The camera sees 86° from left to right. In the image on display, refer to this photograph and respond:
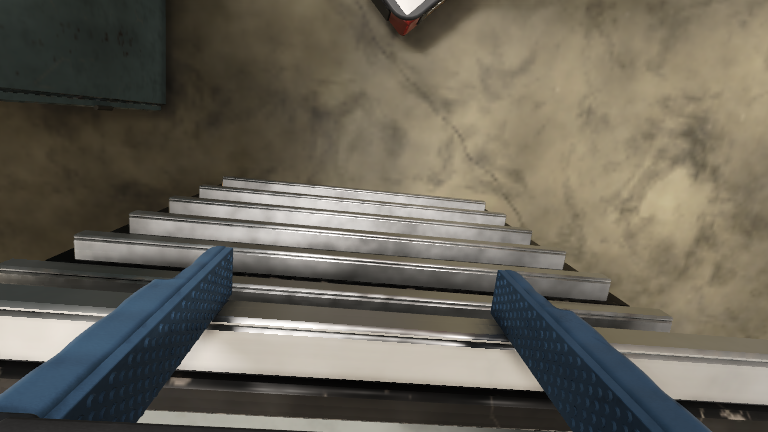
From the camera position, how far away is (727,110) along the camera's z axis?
1190 mm

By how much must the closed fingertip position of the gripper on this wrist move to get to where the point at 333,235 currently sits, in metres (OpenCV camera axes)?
(-0.057, -0.007, 0.337)

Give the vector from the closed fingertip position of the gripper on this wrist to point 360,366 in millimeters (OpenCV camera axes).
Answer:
(-2, 36, -18)

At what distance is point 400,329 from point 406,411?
0.122 ft

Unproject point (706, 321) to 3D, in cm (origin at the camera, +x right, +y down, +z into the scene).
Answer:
(103.6, 33.9, 133.5)

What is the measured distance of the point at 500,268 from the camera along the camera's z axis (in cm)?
46.1

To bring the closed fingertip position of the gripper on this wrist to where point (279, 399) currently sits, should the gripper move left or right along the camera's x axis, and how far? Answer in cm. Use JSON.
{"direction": "left", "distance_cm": 3.7}

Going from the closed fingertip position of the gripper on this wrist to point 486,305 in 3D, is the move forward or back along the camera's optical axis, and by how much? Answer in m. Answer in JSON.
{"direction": "forward", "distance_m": 0.155}

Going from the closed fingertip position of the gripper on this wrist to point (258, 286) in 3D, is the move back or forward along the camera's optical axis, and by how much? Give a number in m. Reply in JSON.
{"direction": "forward", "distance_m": 0.140}

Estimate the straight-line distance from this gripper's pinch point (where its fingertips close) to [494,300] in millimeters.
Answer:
64

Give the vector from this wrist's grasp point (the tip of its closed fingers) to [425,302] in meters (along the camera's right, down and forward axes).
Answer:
(0.044, 0.042, 0.151)

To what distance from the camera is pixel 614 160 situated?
1202 millimetres

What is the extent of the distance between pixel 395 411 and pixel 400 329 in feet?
0.121

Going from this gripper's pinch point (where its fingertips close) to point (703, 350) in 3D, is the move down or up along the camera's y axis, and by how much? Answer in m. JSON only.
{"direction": "down", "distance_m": 0.032}

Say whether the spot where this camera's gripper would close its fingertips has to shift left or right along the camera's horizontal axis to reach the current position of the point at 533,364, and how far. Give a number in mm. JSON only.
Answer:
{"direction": "right", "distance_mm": 66}

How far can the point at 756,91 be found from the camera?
1183 millimetres

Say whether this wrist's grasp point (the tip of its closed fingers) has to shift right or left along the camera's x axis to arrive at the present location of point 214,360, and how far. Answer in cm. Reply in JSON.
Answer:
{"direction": "left", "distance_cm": 6.6}

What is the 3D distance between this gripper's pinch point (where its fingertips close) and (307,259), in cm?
24.5

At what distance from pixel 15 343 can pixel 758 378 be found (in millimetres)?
339

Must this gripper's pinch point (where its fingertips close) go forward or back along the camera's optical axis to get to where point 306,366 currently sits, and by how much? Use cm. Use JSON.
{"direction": "back", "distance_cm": 2.0}
